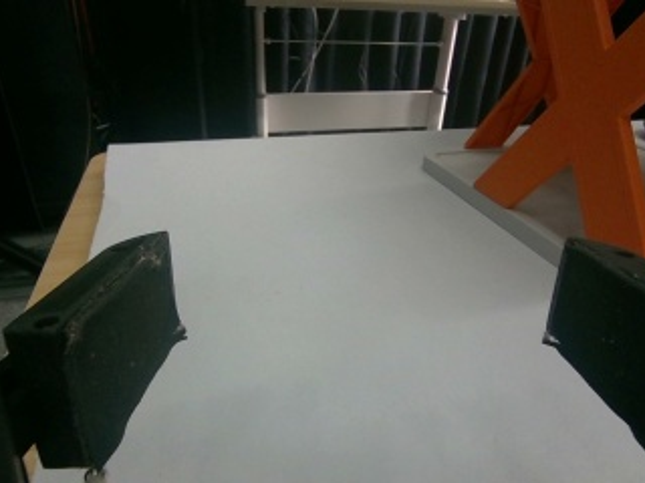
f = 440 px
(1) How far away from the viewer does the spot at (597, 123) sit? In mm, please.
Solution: Approximately 213 millimetres.
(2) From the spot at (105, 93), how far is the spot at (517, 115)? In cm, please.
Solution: The distance is about 144.0 centimetres.
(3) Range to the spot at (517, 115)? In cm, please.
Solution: About 39.0 centimetres from the camera.
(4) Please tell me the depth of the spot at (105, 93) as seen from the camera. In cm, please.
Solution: The depth is 144.7 centimetres.
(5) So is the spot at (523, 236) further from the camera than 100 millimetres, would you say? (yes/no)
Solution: yes
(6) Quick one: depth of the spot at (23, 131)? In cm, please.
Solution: 137.5 centimetres, roughly.
